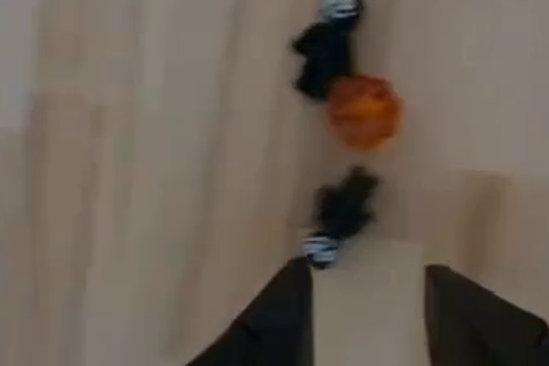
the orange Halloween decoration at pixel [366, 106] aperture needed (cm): 2.4
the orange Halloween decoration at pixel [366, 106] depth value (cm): 16.5
